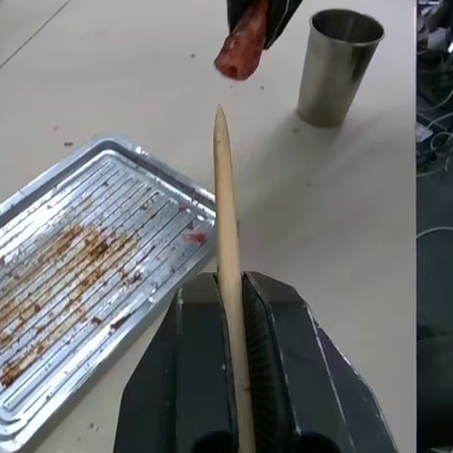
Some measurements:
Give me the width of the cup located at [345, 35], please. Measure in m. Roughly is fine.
0.05 metres

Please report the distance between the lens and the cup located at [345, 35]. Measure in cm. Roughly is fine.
40 centimetres

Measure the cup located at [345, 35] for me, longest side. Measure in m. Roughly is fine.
0.09 metres

